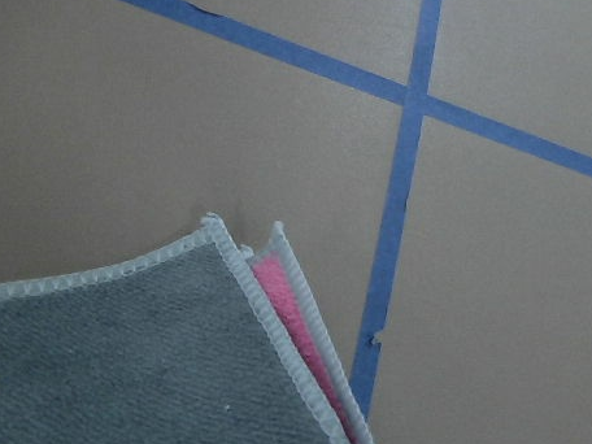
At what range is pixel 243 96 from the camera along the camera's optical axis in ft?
0.791

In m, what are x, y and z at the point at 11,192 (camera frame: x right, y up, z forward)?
(-0.096, 0.010, 0.211)

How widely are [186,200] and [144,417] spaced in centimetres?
7.5

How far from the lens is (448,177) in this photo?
0.260m

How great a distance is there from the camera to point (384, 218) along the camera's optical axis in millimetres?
247

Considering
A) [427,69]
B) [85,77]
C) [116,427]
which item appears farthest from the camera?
[427,69]

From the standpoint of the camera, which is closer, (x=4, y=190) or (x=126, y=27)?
(x=4, y=190)

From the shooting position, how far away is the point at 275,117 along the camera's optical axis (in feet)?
0.797

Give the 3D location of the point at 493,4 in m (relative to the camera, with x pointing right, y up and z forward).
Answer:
(0.098, 0.108, 0.287)

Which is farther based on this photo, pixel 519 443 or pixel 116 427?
pixel 519 443

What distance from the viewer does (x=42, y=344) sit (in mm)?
200

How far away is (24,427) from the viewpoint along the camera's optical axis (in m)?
0.191

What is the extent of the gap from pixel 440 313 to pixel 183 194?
0.368 feet

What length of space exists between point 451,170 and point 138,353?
14.7 centimetres

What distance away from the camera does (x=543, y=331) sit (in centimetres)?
25.6

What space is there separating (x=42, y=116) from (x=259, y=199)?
8.2cm

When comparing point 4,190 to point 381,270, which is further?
point 381,270

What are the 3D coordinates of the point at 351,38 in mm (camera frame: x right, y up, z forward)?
(24, 81, 261)

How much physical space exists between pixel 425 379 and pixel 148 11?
180mm

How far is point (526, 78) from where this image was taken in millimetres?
283

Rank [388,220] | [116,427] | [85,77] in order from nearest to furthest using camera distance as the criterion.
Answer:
[116,427], [85,77], [388,220]

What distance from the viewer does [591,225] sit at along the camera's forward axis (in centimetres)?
27.6

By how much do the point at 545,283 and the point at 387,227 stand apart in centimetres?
7.9
